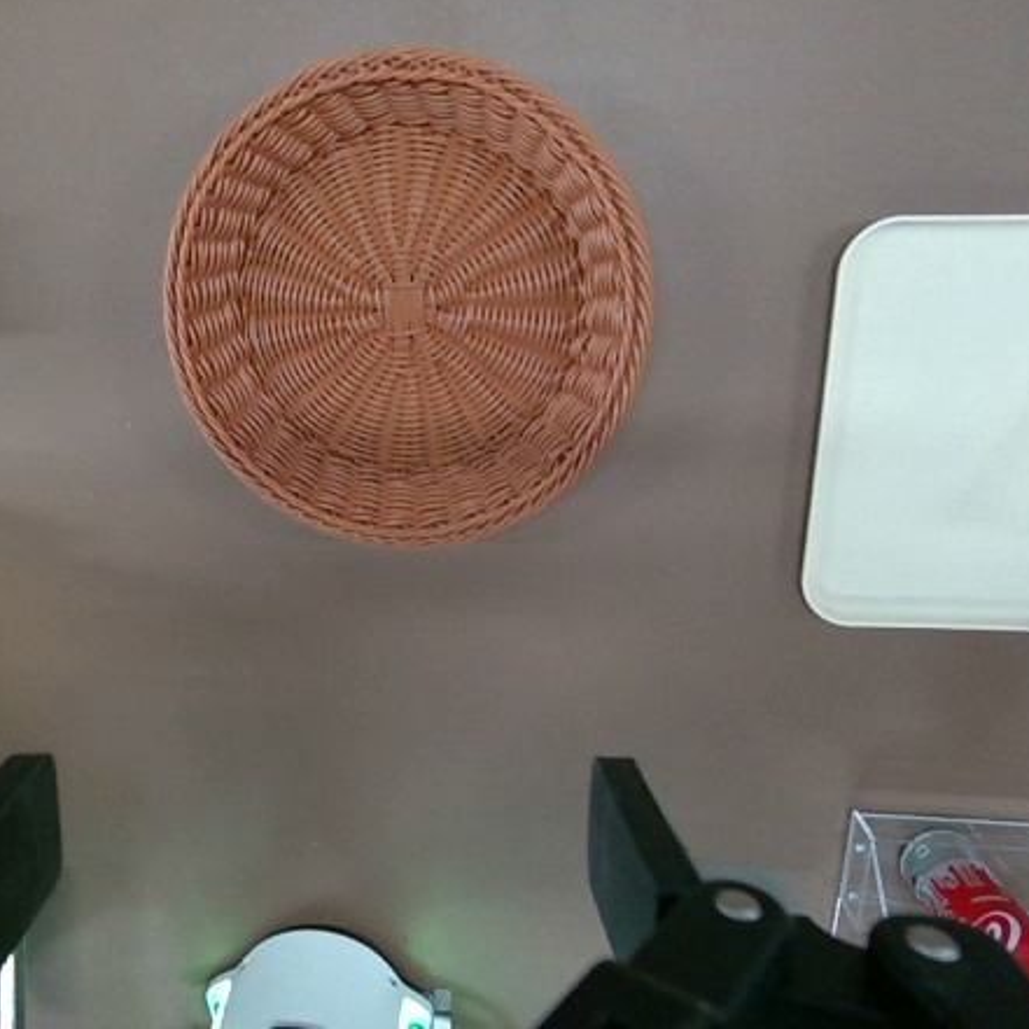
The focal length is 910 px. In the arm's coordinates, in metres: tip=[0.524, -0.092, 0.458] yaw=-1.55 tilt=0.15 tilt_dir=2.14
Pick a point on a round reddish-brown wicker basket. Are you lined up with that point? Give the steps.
Round reddish-brown wicker basket: at (409, 299)
Going straight down, the gripper lands at: (460, 399)
Offset right in the image ≈ -0.033 m
Offset up in the image ≈ 0.065 m
Image right, in the arm's axes = (cos(yaw), sin(yaw)) = (cos(-1.55), sin(-1.55)) = (0.021, -1.000)
Image up, in the arm's axes = (-sin(yaw), cos(yaw)) = (1.000, 0.021)
Move = offset right · image right + offset up · image up = -0.033 · (0.021, -1.000) + 0.065 · (1.000, 0.021) = (0.064, 0.034) m
Target = tip + move = (0.524, -0.092) + (0.064, 0.034) = (0.588, -0.058) m
Distance to move = √(0.064² + 0.034²) = 0.072 m
Lined up (within 0.02 m)? 0.072 ≥ 0.02, so no
